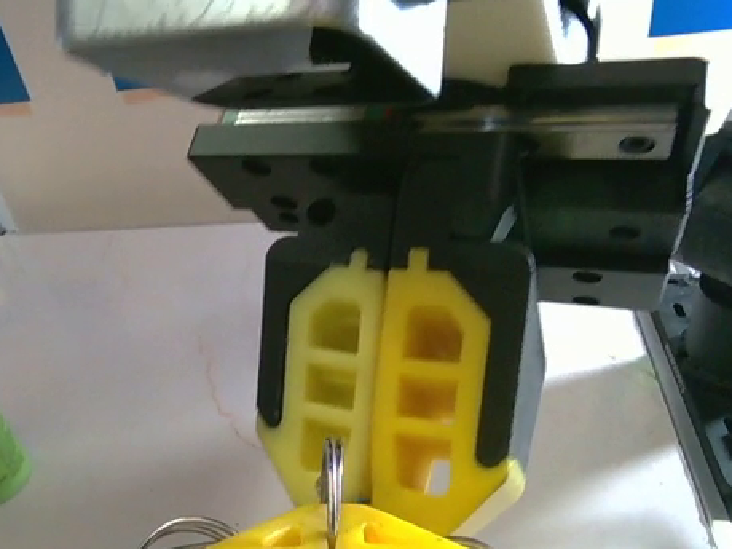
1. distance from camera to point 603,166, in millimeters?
126 millimeters, roughly.
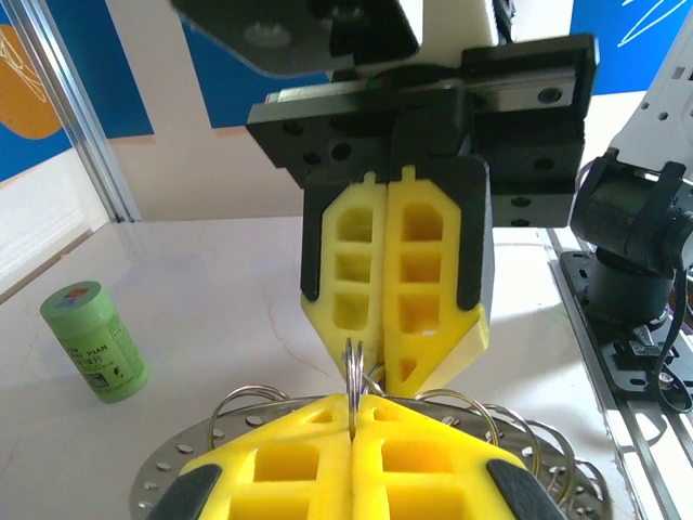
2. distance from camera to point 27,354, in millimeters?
475 millimeters, roughly.
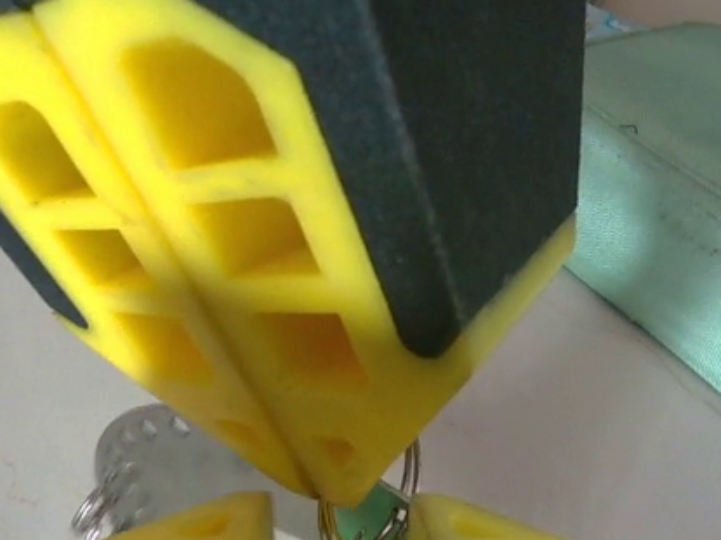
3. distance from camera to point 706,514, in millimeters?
290 millimeters, roughly.
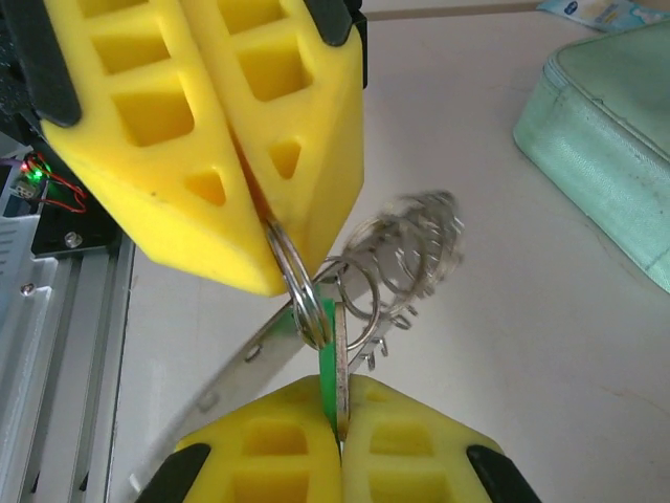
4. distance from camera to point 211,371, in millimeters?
293 millimeters, roughly.
